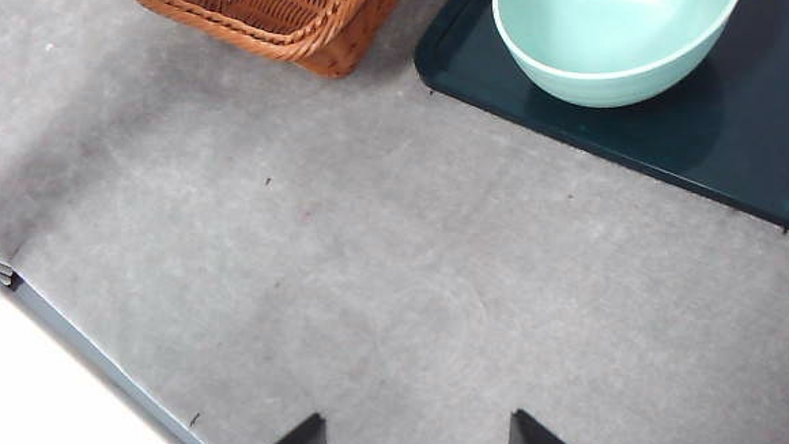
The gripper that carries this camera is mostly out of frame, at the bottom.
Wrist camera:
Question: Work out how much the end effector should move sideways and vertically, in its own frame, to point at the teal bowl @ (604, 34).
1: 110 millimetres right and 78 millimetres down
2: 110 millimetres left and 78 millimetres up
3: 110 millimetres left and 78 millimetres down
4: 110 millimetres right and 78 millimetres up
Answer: 4

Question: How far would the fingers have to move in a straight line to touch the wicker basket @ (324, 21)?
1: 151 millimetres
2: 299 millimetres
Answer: 2

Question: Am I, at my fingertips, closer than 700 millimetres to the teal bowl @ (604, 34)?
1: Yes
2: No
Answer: 1

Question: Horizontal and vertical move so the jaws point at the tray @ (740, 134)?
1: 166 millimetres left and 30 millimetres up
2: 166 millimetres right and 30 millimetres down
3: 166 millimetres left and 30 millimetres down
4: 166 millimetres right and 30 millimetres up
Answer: 4

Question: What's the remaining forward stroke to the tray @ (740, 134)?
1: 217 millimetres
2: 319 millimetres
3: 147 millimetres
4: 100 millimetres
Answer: 1

